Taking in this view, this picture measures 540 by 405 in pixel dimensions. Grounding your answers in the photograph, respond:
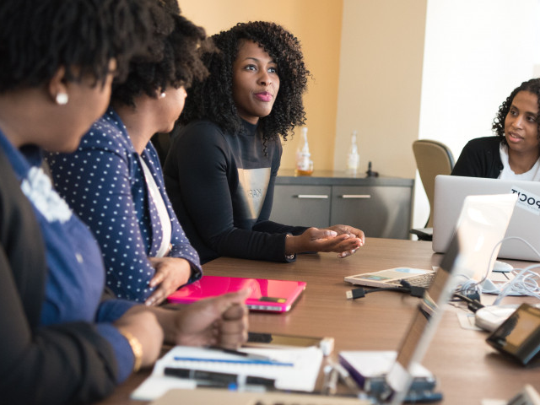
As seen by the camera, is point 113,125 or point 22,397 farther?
point 113,125

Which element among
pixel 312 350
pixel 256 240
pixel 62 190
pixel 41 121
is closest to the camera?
pixel 41 121

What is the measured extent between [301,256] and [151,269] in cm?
73

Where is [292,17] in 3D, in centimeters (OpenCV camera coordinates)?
(16, -130, 444)

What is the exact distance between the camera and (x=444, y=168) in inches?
141

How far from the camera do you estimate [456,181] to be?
1.98 meters

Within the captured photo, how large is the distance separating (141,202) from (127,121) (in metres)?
0.21

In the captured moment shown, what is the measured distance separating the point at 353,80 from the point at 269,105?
7.48 feet

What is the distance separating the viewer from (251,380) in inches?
34.4

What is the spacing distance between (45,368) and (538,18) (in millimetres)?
4419

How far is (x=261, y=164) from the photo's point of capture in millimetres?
2326

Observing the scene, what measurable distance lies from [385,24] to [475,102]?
800mm

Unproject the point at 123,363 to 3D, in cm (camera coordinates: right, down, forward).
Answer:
(-19, 21, 84)

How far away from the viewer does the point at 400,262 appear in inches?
77.7

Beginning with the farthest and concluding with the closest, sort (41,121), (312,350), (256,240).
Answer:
1. (256,240)
2. (312,350)
3. (41,121)

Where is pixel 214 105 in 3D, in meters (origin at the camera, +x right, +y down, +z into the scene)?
(-0.19, -0.33, 2.17)

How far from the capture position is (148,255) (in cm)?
154

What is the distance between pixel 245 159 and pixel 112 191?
1012 mm

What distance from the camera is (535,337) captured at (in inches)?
42.1

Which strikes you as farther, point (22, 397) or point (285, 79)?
point (285, 79)

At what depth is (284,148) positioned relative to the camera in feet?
14.6

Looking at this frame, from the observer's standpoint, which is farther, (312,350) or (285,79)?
(285,79)

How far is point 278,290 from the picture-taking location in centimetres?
143
